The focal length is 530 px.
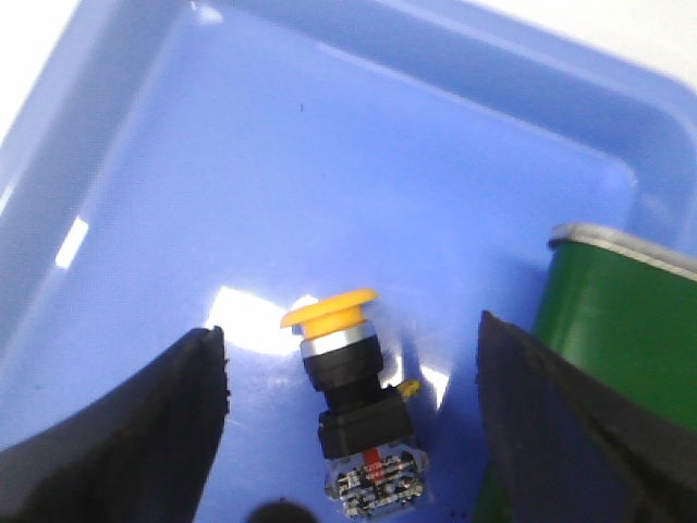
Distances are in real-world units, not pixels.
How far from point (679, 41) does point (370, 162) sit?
156 mm

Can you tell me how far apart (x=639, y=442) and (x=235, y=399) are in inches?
6.83

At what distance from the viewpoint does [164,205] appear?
233 millimetres

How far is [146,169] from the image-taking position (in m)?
0.236

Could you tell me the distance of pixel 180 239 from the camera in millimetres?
230

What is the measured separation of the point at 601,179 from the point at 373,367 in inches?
5.17

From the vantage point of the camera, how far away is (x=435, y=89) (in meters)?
0.240

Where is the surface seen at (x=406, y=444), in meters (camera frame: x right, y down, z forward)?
(0.020, 0.073, 0.189)

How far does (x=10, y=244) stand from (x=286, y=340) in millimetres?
112

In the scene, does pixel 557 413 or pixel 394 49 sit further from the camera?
pixel 394 49

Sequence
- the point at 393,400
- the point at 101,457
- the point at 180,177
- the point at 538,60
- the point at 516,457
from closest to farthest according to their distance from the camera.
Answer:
the point at 101,457 → the point at 516,457 → the point at 393,400 → the point at 538,60 → the point at 180,177

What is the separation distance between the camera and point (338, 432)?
0.620ft

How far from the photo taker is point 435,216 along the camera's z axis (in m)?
0.233

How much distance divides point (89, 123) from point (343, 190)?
0.110 metres

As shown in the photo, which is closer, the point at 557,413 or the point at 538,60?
the point at 557,413

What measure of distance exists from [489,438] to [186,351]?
0.217ft

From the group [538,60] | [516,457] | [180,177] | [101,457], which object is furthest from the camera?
[180,177]

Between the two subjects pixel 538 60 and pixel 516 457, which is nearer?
pixel 516 457

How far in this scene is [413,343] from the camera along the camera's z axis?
221mm

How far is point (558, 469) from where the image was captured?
3.33 inches

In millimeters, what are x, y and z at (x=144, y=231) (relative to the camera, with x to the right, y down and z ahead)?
(-88, -2, 230)

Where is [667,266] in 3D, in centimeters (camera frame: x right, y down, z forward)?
(9.5, 0.9, 16.0)

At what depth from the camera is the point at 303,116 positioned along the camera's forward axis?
0.797 feet
